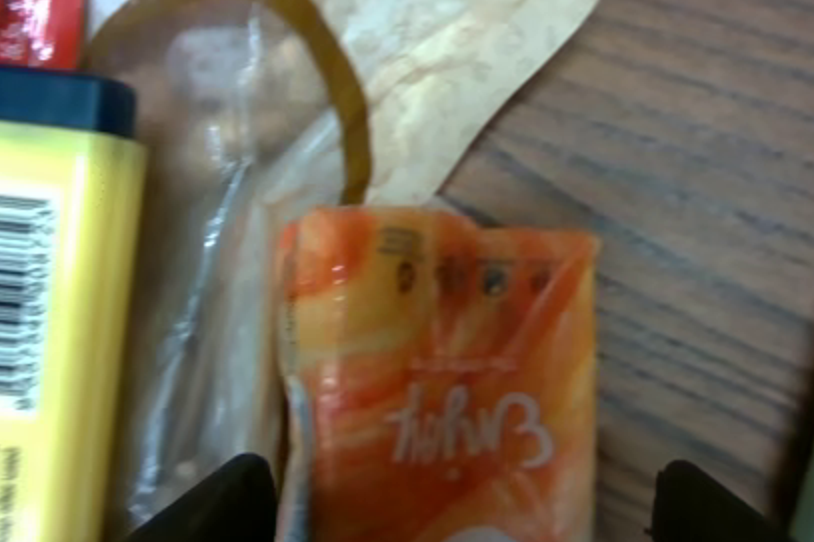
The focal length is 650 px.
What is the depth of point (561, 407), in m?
0.10
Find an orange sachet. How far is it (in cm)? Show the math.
Location: (439, 319)
Edge pixels: (290, 410), (594, 419)
Size in pixels = sqrt((594 - 290)^2 + (419 - 410)^2) = 304 px
Real size ≈ 4.5 cm
Distance from the camera = focal length * real size / size in pixels = 650 * 4.5 / 304 = 9.6 cm
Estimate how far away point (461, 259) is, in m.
0.09
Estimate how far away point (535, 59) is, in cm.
11.8
